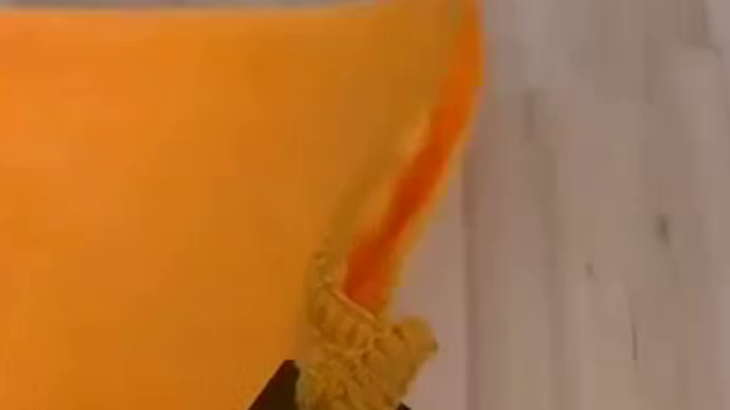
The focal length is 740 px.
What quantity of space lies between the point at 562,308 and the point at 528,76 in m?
0.08

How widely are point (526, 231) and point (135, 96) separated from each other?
0.13m

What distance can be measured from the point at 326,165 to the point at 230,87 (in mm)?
38

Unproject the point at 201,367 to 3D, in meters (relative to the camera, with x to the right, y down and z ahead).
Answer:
(-0.046, 0.045, 0.200)

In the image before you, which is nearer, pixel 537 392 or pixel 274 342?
pixel 274 342

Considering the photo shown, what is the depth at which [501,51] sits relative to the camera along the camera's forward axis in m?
0.27

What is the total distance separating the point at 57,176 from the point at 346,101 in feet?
0.30

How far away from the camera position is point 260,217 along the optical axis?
0.713 ft

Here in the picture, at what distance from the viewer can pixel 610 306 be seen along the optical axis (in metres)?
0.25

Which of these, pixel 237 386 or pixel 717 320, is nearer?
pixel 237 386

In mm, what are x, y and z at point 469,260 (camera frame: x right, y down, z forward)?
(32, 18, 240)

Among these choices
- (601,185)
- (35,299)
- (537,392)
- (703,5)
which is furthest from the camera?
(703,5)

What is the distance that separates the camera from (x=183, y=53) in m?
0.23

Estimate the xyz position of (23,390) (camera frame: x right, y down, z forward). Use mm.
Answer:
(-92, 50, 187)

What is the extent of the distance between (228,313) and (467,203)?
0.284 feet

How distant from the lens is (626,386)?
0.789 feet

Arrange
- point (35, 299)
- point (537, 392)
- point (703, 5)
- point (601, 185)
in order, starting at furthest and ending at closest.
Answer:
point (703, 5)
point (601, 185)
point (537, 392)
point (35, 299)

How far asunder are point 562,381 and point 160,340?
4.89 inches

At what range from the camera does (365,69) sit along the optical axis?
24.2 cm

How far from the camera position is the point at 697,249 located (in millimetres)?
261

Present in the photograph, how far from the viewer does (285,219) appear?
0.22 meters

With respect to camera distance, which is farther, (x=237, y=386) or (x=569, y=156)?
(x=569, y=156)

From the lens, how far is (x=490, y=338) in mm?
234
